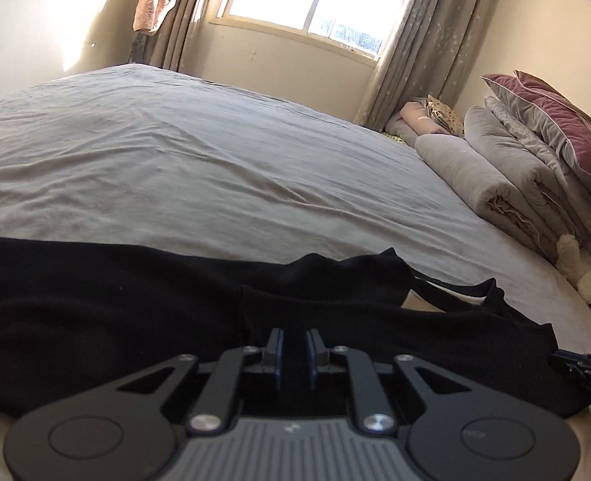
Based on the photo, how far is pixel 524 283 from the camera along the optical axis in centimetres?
40.7

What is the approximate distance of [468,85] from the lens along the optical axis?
6.349 ft

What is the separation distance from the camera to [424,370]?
82 millimetres

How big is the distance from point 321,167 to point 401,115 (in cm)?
187.6

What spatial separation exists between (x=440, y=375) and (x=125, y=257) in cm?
18.0

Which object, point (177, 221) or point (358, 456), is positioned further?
point (177, 221)

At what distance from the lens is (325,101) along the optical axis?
85.98 inches

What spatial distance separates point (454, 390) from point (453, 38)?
2.718 m

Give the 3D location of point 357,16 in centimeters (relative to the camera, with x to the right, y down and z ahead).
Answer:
(51.5, -187.5, 190.1)

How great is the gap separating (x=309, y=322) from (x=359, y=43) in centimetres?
257.4

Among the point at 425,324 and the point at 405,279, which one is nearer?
the point at 425,324

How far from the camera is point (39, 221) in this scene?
0.545ft

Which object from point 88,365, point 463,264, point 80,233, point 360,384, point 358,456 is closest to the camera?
point 358,456

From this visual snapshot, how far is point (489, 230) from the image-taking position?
58.4cm

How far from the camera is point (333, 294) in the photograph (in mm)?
211

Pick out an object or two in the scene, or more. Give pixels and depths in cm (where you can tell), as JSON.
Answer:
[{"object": "grey bed", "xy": [216, 166], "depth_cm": 34.5}, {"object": "maroon pillow", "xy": [552, 106]}, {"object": "cream plush toy", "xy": [583, 272]}, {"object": "black garment", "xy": [117, 296], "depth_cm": 14.1}]

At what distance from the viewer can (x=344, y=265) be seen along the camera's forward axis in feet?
0.783

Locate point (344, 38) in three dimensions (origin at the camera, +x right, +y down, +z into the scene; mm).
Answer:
(404, -1685, 2015)
